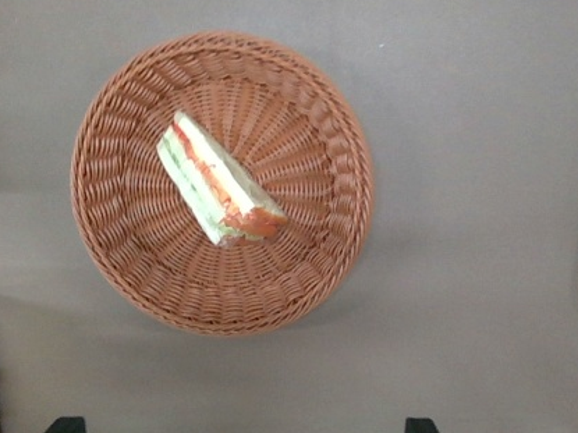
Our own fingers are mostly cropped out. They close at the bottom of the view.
[request] Move the jaws to point at the sandwich at pixel 216,180: how far each way in m? Answer in a sentence.
[reply] In the plane at right angles to the fingers, the tool must move to align with the sandwich at pixel 216,180 by 0.051 metres to the left and 0.064 metres up.
[request] Relative to the gripper, how far over to the left or right is the reddish-brown wicker basket at pixel 120,248 in m? Answer in a sentence.
[reply] Relative to the jaws, the side-to-side position of the reddish-brown wicker basket at pixel 120,248 is 0.162 metres to the left.
[request] Suppose you drive the end effector forward by 0.14 metres. Would you still come up short of the sandwich at pixel 216,180?
[reply] yes
